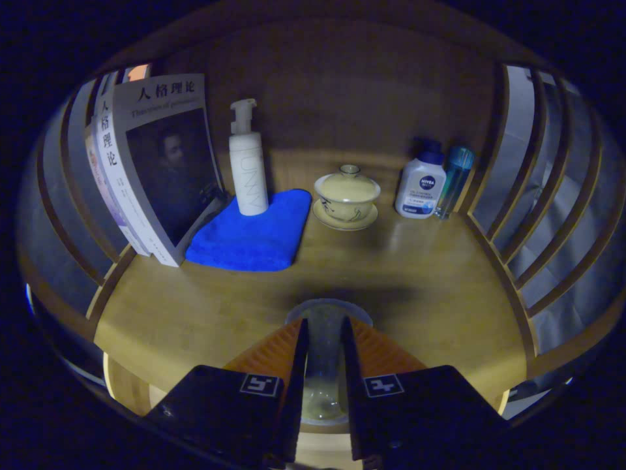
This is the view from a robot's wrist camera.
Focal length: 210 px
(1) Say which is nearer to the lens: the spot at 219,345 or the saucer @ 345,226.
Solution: the spot at 219,345
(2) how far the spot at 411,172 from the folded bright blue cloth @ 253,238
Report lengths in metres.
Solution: 0.223 m
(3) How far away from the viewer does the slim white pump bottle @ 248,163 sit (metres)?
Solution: 0.248 m
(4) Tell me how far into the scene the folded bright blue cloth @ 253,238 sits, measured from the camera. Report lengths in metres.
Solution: 0.247 m
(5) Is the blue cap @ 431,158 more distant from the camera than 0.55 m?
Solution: no
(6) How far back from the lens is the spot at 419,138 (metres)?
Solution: 0.240 m
